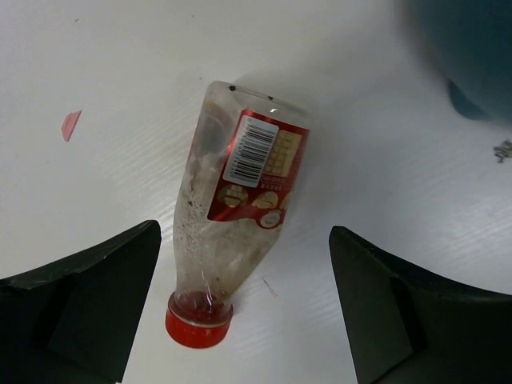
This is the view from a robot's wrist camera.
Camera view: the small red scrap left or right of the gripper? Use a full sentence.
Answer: To reach the small red scrap, the hand has to go left.
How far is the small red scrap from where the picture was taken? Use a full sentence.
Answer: In this image, the depth of the small red scrap is roughly 8.0 inches.
